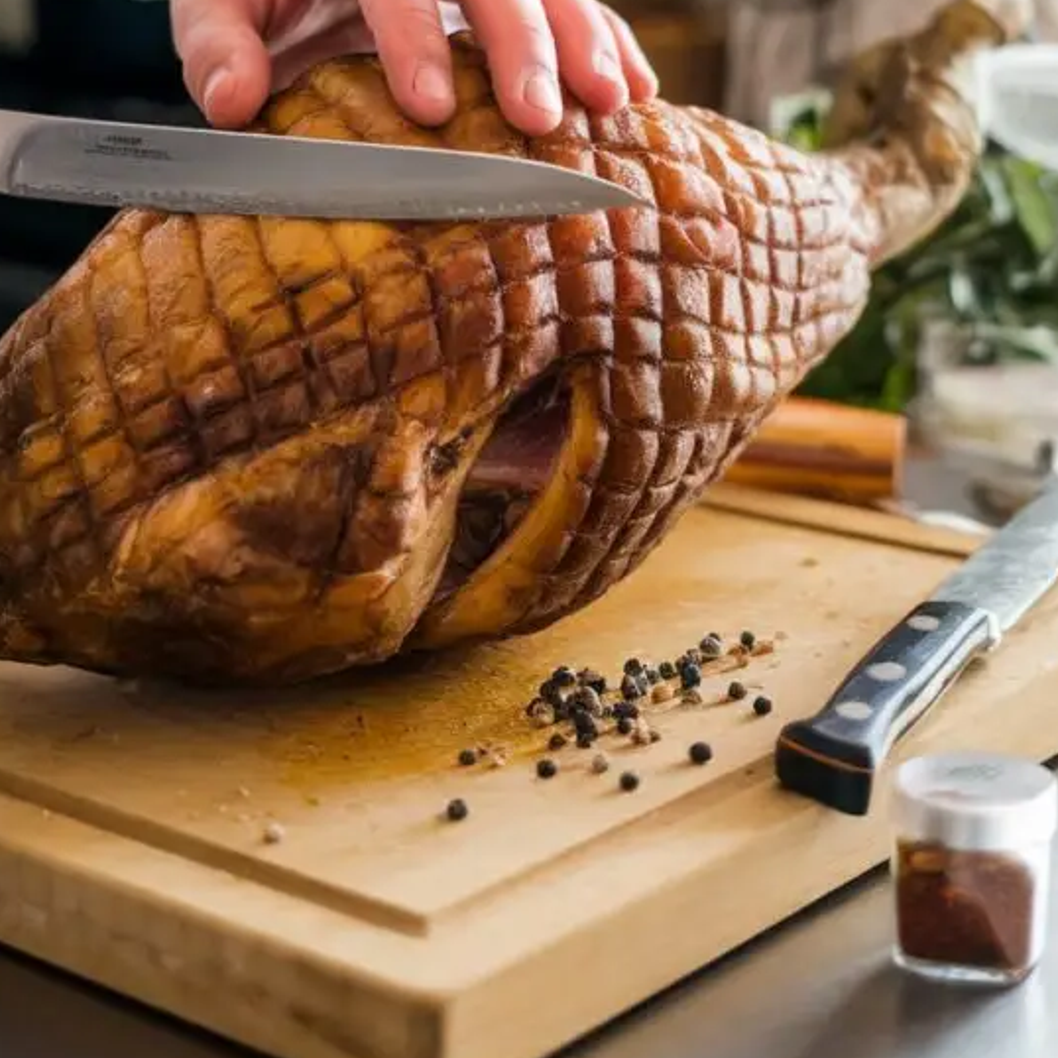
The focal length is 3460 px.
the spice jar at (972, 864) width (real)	45 mm
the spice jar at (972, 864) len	66 mm
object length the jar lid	47 mm
